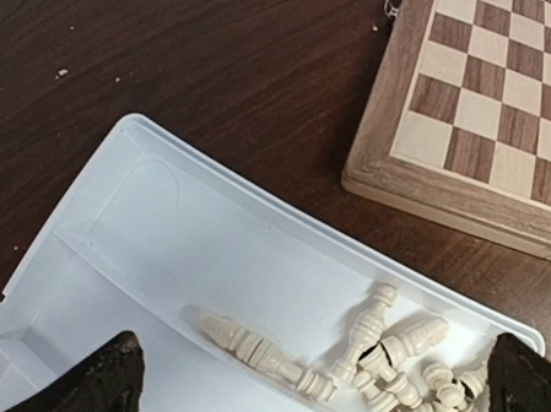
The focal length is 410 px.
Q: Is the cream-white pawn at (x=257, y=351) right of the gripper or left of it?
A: Left
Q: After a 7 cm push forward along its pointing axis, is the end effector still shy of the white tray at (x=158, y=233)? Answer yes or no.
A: Yes
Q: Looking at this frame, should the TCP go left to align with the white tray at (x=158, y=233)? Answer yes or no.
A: Yes
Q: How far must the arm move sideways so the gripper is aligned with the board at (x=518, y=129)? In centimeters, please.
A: 13.0 cm to the right
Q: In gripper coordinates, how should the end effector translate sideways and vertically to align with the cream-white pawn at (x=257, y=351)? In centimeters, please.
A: 3.1 cm to the left and 9.1 cm down
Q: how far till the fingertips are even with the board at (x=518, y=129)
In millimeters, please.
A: 168 mm
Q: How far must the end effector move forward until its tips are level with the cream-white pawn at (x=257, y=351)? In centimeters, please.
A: 7.3 cm
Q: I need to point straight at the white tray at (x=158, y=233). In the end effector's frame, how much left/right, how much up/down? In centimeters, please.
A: 9.6 cm to the left and 5.7 cm down
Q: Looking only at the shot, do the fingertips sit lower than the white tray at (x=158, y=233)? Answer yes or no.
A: Yes
